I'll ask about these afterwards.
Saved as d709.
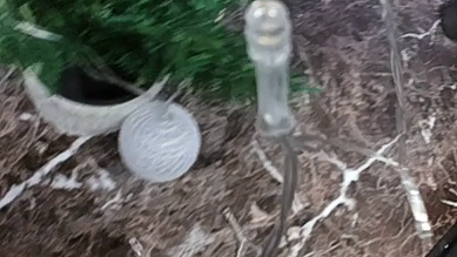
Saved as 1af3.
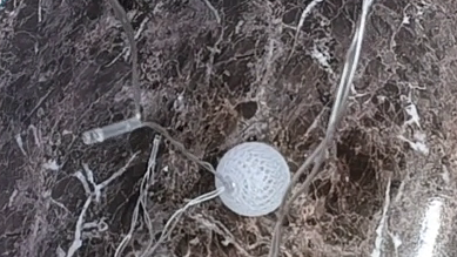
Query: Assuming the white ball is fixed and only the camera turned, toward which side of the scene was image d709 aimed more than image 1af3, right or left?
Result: right
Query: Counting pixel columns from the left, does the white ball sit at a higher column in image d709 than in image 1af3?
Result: no
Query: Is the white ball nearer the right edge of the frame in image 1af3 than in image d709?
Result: yes
